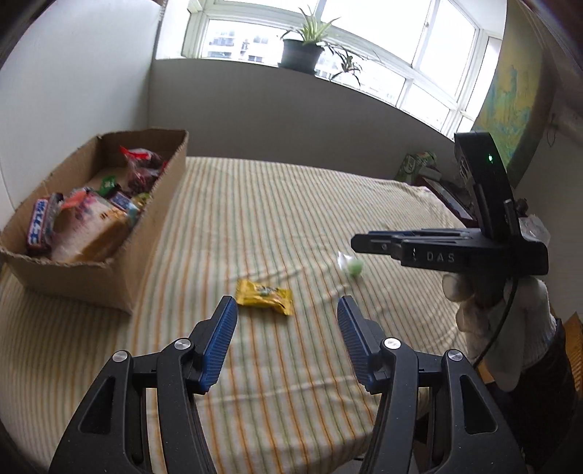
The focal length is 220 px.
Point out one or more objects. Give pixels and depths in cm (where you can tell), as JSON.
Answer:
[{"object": "yellow packet", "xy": [265, 296], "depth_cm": 17.4}, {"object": "cardboard box", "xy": [91, 270]}]

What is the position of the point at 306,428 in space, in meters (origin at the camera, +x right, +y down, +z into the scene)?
(0.013, 0.125, 0.112)

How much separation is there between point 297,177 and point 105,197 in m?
0.294

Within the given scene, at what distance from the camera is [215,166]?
0.329 meters

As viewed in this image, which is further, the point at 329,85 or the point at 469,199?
the point at 469,199

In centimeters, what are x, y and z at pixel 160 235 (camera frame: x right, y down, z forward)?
(-13.0, -0.7, 20.4)

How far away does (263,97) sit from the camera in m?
0.634

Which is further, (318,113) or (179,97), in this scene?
(318,113)

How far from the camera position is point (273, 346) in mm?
154

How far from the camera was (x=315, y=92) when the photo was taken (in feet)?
2.146

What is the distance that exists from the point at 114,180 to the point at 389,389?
1.159 feet

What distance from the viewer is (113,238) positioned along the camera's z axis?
0.510 ft

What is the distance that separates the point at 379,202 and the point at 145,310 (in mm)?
389

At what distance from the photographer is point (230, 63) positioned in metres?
0.527

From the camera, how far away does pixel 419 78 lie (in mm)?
1219

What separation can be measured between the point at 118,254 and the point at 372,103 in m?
0.924

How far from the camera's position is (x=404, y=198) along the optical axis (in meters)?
0.438

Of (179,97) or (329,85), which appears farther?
(329,85)
